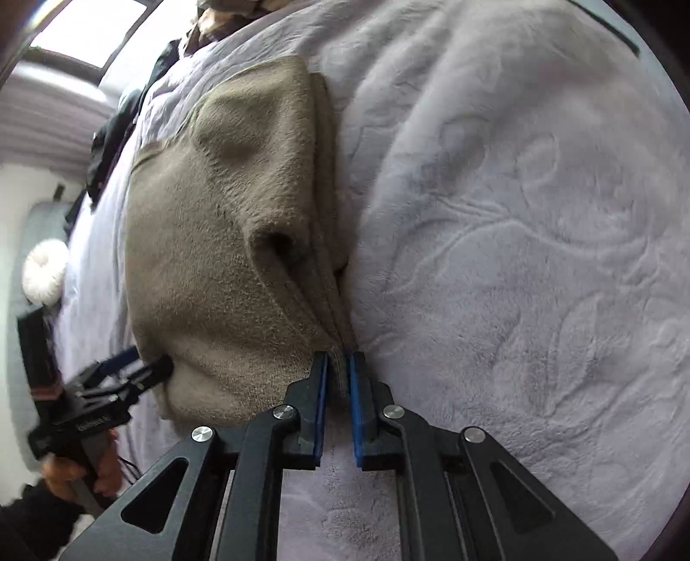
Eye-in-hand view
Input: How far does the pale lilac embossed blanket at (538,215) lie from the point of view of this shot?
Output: 76 millimeters.
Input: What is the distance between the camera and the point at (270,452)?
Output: 61 millimeters.
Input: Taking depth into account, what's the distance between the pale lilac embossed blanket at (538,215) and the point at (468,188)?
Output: 32 millimeters.
